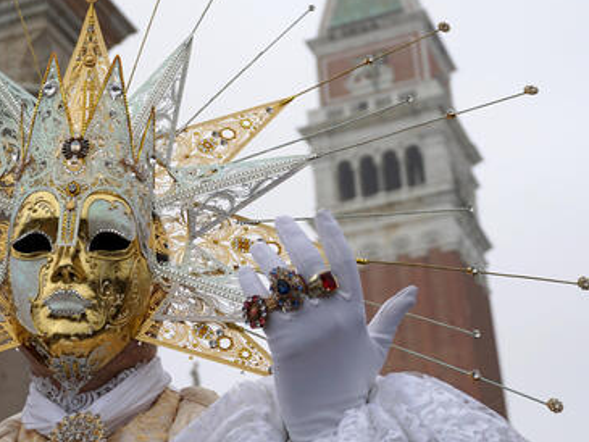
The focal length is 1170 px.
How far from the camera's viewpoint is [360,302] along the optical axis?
8.41ft

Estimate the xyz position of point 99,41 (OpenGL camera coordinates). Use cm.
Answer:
(-61, 56, -362)

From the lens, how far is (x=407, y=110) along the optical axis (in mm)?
31270

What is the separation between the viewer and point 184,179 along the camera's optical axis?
3485mm

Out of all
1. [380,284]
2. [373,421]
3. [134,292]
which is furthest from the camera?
[380,284]

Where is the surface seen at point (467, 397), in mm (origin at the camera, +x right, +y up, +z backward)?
(361, -371, -2526)

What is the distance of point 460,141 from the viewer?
34947 millimetres

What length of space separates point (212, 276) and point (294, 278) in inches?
29.0

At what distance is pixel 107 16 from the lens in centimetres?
518

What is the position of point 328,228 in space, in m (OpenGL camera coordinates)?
(0.07, -0.02, -2.56)

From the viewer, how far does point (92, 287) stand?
9.97 feet

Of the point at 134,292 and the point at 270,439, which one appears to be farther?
the point at 134,292

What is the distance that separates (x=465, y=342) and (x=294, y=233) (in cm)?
2599

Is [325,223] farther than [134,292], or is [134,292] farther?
[134,292]

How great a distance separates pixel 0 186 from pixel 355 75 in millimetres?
30748

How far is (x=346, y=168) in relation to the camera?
3540 centimetres

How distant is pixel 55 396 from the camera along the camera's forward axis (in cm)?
318

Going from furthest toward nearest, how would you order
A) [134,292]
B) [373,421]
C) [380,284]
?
1. [380,284]
2. [134,292]
3. [373,421]

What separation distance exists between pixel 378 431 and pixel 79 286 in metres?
0.95

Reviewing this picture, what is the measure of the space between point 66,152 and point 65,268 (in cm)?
41

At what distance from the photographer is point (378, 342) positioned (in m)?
2.65

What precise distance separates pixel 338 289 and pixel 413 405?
0.95ft
